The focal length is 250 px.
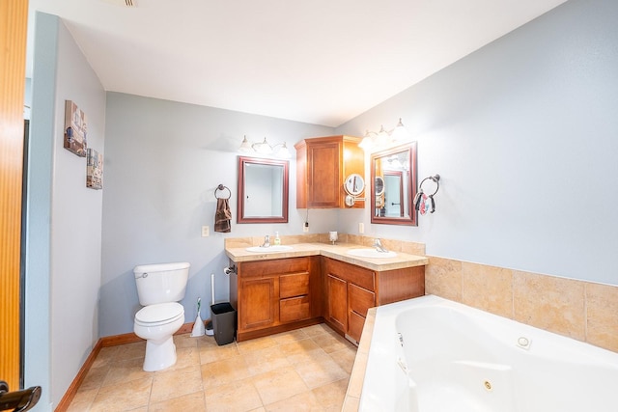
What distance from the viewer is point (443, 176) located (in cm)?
207

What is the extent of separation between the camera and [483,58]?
1812 mm

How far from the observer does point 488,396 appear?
56.4 inches

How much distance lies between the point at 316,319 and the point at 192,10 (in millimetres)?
2877

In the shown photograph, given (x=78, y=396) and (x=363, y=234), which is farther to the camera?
(x=363, y=234)

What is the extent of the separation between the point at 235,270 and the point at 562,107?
8.97 feet

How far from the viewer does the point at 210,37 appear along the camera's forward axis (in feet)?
5.70

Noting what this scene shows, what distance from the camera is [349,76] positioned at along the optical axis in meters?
2.23

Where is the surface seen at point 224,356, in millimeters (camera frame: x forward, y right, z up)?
(2186, -740, -1319)

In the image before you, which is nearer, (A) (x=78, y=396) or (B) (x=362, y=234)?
(A) (x=78, y=396)

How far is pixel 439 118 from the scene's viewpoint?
83.4 inches

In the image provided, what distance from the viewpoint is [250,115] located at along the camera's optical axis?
3016 millimetres

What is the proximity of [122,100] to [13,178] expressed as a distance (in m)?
2.43

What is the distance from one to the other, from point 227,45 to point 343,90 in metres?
1.14

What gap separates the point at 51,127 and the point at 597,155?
3.07 meters

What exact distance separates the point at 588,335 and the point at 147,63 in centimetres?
343

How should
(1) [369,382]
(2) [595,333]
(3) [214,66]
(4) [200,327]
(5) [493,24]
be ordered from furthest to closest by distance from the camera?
1. (4) [200,327]
2. (3) [214,66]
3. (5) [493,24]
4. (2) [595,333]
5. (1) [369,382]

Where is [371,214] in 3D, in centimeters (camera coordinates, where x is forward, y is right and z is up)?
(288, 72, -10)

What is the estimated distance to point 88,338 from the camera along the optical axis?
206 cm

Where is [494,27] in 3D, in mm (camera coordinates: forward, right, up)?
(1628, 1213, 1165)

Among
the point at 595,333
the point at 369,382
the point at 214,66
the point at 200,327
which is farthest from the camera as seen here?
the point at 200,327

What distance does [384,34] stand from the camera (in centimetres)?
170

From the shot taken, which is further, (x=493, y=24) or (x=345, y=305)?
(x=345, y=305)
